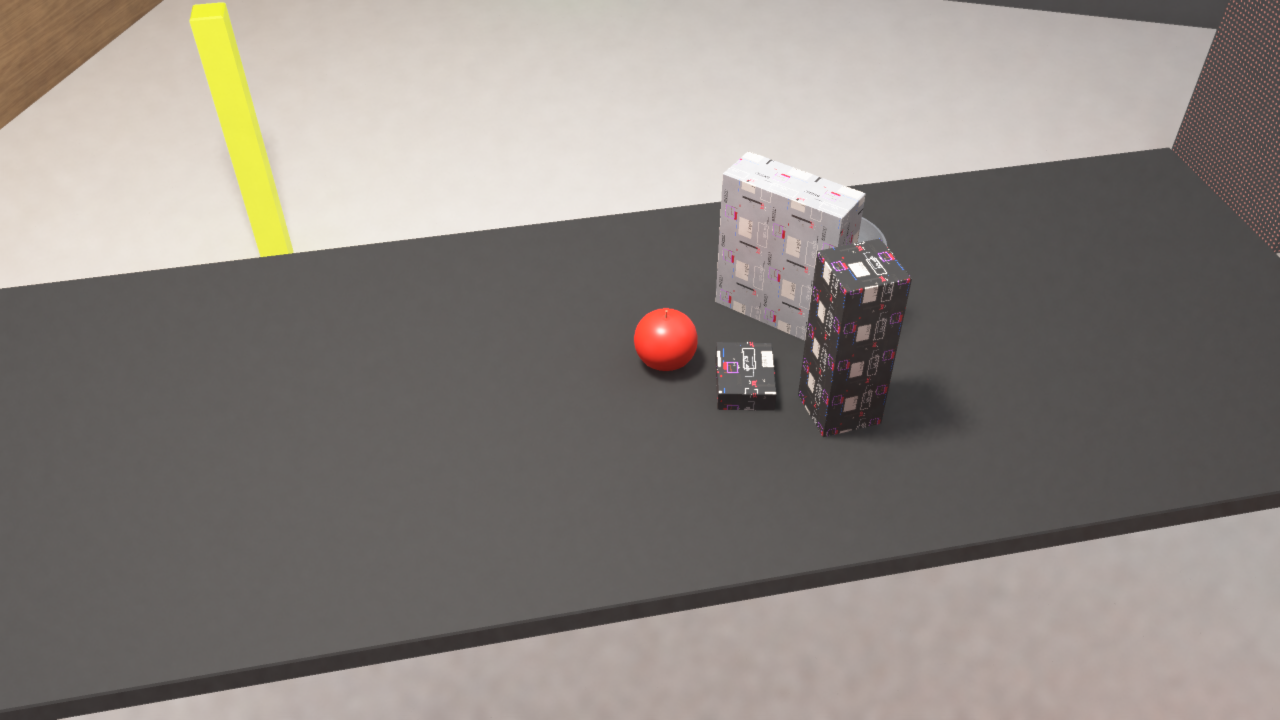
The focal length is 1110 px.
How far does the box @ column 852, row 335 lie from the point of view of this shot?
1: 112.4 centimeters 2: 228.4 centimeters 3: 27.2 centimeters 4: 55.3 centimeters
1

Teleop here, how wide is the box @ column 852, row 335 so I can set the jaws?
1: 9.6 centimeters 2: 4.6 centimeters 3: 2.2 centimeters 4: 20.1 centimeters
1

